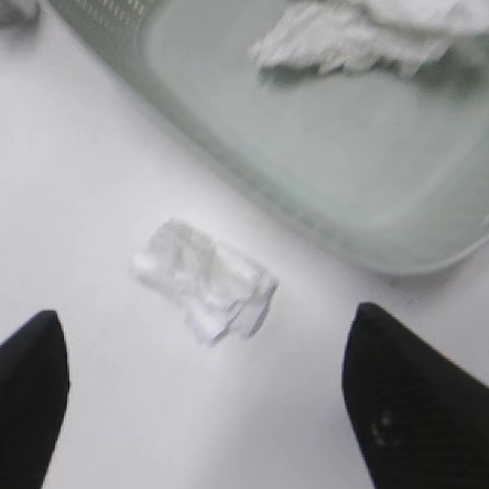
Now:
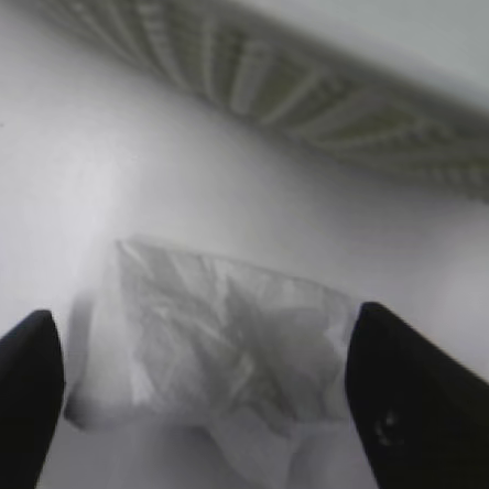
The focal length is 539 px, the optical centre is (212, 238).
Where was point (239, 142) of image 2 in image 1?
[229, 200]
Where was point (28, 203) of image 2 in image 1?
[127, 202]
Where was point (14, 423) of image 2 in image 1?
on the gripper
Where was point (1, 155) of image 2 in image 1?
[122, 178]
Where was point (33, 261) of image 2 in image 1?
[121, 230]
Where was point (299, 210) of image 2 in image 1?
[247, 240]
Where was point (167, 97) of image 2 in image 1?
[203, 171]
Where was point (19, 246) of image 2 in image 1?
[117, 221]
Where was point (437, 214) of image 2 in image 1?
[311, 259]
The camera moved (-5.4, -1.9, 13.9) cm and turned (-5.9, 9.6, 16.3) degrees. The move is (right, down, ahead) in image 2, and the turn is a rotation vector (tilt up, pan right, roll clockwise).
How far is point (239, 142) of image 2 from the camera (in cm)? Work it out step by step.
Same point in image 1: (229, 200)
Lens distortion: small
Without the rotation = (229, 200) rotated by (5.9, -9.6, -16.3) degrees = (119, 153)
Shift in x = 119 - 239 = -120 px
Pixels from centre = 119 - 212 = -93 px
Depth = (focal length × move right - pixels from centre × move ahead) / shift = (539 × (-5.4) - (-93) × 13.9) / (-120) = (-2910.6 - (-1292.7)) / (-120) = -1617.9 / (-120) = 13.5 cm
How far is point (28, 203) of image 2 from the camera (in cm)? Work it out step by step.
Same point in image 1: (127, 202)
Lens distortion: small
Without the rotation = (127, 202) rotated by (5.9, -9.6, -16.3) degrees = (15, 184)
Shift in y = 184 - 203 = -19 px
Pixels from centre = 184 - 238 = -54 px
Depth = (focal length × move down - pixels from centre × move ahead) / shift = (539 × (-1.9) - (-54) × 13.9) / (-19) = (-1024.1 - (-750.6)) / (-19) = -273.5 / (-19) = 14.4 cm
